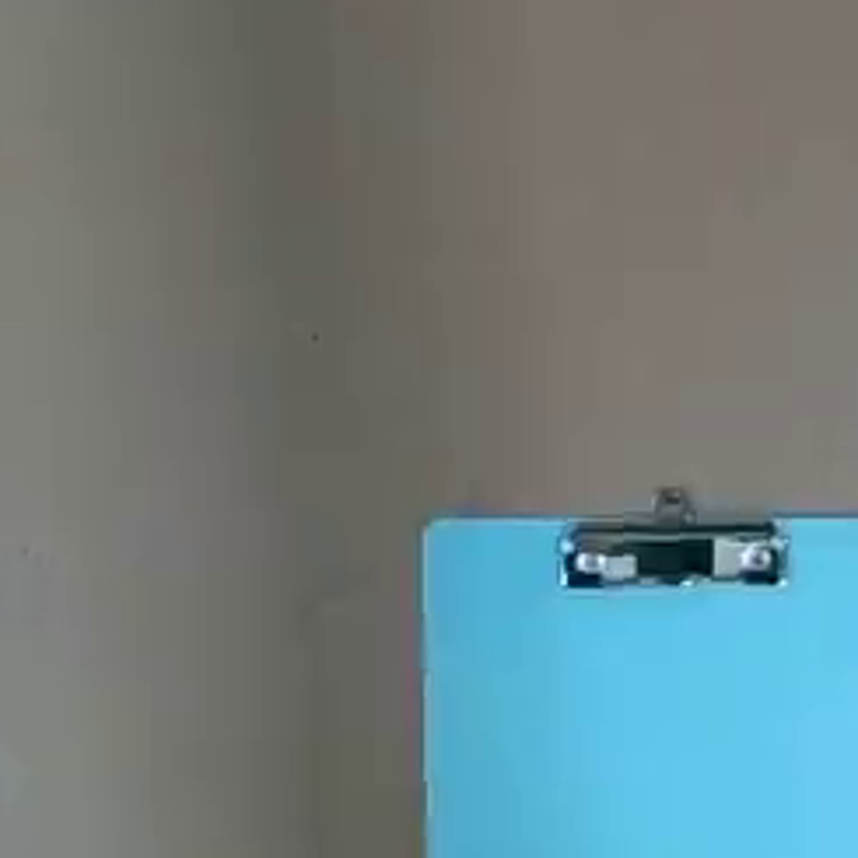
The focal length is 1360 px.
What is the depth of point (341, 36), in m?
0.58
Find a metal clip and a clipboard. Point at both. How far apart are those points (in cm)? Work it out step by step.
Metal clip: pixel (674, 548), depth ≈ 59.6 cm
Clipboard: pixel (674, 698), depth ≈ 60.4 cm
Offset across the image ≈ 6.8 cm
Depth offset = 60.4 - 59.6 = 0.8 cm
Straight-line distance = sqrt(offset across the image^2 + depth offset^2) = sqrt(6.8^2 + 0.8^2) = 6.8 cm
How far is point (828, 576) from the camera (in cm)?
60.3
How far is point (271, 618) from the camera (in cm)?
59.6
